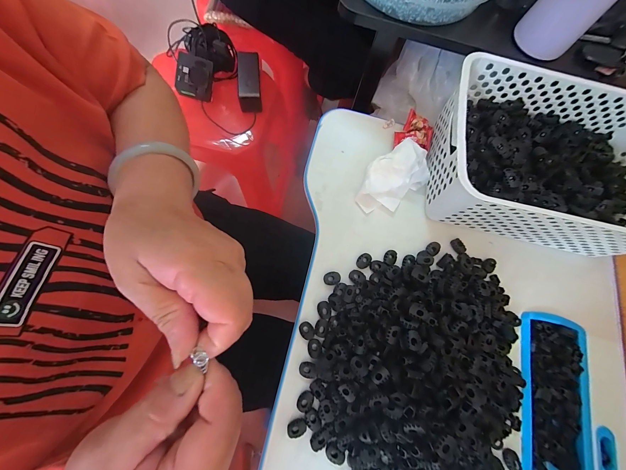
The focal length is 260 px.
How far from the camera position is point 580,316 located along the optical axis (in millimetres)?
378

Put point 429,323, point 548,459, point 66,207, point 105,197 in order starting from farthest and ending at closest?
point 548,459, point 429,323, point 105,197, point 66,207

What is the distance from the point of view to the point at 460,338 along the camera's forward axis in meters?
0.30

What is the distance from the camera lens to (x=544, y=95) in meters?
0.37

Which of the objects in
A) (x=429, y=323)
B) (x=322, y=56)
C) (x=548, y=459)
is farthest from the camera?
(x=322, y=56)

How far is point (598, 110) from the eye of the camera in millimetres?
379

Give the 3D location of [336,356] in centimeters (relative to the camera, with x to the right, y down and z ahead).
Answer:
(2.8, 14.2, 30.7)

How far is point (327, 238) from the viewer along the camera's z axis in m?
0.37

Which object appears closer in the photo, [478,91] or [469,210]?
[469,210]

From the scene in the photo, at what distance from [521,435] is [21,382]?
496mm

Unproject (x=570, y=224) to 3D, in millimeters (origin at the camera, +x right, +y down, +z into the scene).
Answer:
(302, -12, 307)

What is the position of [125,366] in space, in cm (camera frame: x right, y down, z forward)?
(-16.5, 11.6, 23.2)

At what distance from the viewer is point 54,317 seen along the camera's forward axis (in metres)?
0.20

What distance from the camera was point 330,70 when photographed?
2.213 ft

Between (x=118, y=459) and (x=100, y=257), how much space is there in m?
0.15

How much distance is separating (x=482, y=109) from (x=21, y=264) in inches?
21.05

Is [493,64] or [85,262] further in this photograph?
[493,64]

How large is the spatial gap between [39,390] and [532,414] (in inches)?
20.18

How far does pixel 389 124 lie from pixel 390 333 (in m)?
0.33

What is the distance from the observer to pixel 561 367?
349 mm

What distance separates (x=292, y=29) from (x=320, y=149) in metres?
0.42

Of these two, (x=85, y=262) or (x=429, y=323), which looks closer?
(x=85, y=262)

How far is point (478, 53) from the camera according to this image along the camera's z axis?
1.109 ft
